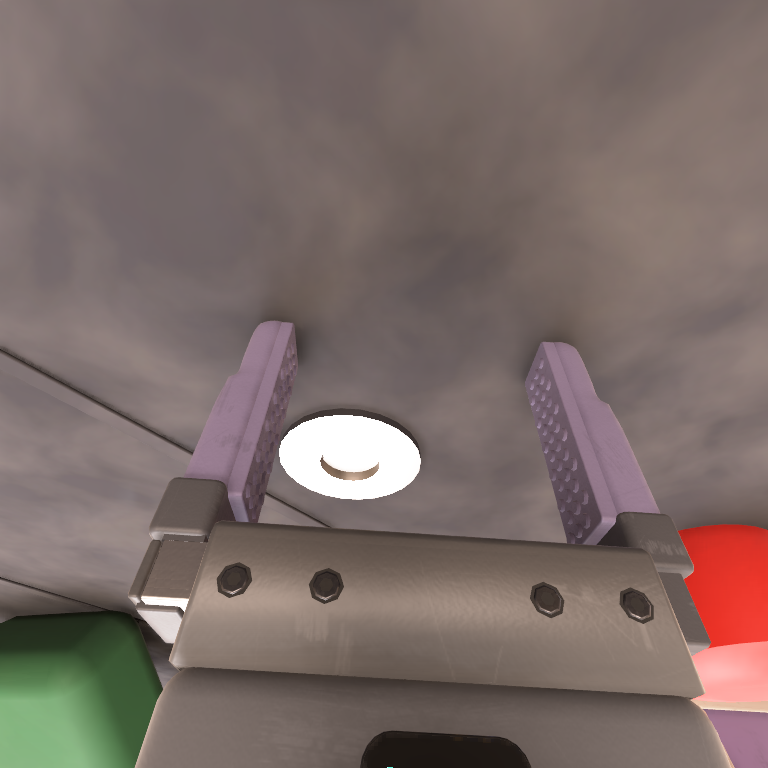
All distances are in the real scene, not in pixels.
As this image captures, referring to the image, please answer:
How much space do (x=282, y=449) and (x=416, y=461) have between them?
49 mm

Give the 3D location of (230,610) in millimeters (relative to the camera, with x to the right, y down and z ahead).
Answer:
(-21, 30, 60)

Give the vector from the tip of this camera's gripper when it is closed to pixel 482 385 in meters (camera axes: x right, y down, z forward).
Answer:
(0.022, 0.009, 0.008)

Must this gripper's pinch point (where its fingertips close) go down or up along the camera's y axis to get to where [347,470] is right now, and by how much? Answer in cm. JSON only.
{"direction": "down", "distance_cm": 4.2}

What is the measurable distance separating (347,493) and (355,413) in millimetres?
47

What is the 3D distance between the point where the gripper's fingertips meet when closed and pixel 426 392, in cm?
1.7

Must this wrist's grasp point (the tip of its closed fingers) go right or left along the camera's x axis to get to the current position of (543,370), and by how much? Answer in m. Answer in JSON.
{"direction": "right", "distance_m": 0.034}

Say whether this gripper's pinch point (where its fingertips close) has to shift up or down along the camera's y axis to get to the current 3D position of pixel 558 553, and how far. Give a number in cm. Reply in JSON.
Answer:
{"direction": "down", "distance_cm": 3.5}

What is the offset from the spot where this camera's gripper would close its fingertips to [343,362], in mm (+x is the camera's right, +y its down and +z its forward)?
(-21, 2, 4)

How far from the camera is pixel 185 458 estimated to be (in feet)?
0.550

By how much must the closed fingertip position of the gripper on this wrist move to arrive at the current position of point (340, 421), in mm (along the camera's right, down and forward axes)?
(-23, 21, 18)

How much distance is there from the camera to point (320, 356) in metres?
0.132

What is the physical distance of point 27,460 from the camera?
0.176 meters

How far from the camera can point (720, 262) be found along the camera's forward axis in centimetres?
10.6

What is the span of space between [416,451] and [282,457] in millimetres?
49

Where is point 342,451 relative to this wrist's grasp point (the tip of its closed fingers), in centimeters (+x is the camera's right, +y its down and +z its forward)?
(-2.4, 3.4, 3.5)

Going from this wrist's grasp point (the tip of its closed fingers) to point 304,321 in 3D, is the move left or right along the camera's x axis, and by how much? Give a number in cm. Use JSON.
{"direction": "left", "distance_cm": 3.1}

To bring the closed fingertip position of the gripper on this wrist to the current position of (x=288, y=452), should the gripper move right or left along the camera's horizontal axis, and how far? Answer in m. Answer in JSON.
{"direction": "left", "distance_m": 0.044}

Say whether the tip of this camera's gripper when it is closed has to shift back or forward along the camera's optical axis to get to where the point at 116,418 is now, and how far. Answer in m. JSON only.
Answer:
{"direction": "forward", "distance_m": 0.023}

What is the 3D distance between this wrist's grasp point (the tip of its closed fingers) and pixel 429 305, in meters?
0.017
